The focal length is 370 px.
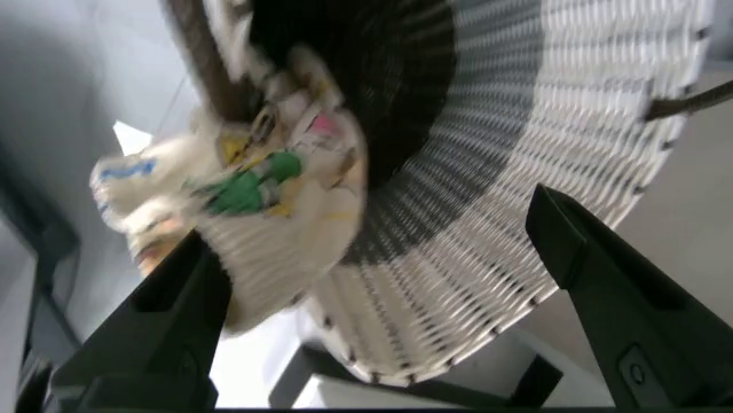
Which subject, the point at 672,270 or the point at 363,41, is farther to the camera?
the point at 672,270

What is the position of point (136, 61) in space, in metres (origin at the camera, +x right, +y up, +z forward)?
(-0.316, 0.204, 0.514)

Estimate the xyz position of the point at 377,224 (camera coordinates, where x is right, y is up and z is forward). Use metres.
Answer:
(0.018, -0.021, 0.468)

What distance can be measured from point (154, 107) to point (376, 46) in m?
0.347

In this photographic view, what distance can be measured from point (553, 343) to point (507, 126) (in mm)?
749

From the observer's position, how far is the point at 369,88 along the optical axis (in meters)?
0.608

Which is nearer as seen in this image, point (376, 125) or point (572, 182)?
point (572, 182)

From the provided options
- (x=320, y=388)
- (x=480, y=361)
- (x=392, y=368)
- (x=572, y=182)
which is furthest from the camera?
(x=480, y=361)

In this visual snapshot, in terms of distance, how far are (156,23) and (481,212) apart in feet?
1.644

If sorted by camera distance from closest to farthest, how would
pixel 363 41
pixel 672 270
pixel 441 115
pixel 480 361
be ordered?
pixel 441 115, pixel 363 41, pixel 672 270, pixel 480 361

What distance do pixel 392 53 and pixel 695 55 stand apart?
0.402 m

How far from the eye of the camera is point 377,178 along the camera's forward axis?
55.0cm

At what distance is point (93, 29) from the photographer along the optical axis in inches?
19.06

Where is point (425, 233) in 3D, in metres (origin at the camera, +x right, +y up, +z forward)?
(0.070, -0.029, 0.419)

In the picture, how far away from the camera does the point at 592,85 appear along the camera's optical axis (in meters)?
0.325

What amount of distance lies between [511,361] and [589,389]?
23.9cm

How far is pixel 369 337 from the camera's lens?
1.000 ft

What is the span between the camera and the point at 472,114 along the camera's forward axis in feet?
1.522

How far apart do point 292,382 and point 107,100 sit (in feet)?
1.960

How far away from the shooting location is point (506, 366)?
3.480 feet

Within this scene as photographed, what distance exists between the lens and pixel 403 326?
0.331 meters

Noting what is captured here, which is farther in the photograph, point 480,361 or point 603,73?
point 480,361

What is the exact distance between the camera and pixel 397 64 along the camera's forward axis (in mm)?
586
